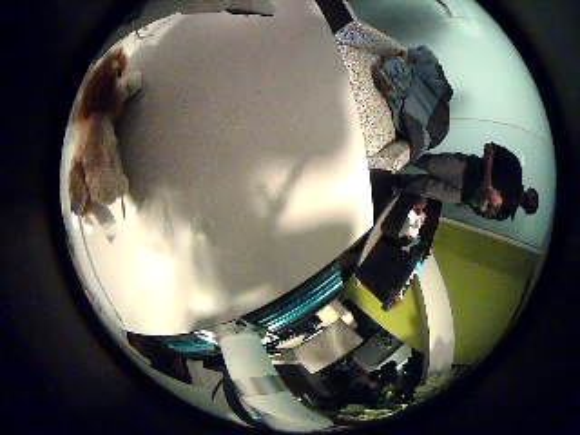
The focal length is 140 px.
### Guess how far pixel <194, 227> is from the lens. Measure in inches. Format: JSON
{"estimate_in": 4.0}

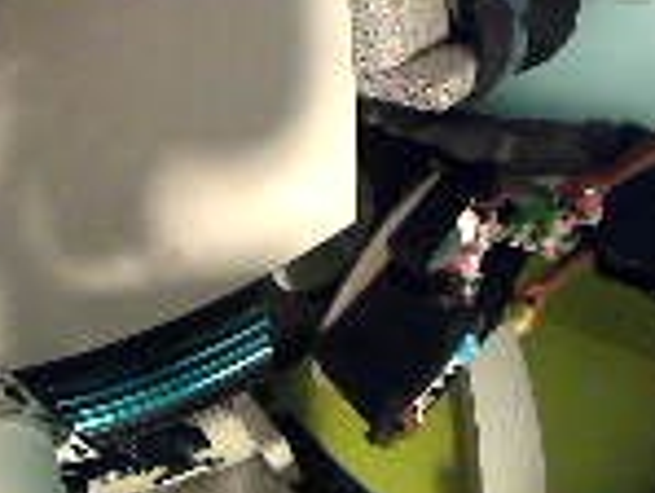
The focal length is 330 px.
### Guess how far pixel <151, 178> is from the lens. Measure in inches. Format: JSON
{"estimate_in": 6.4}

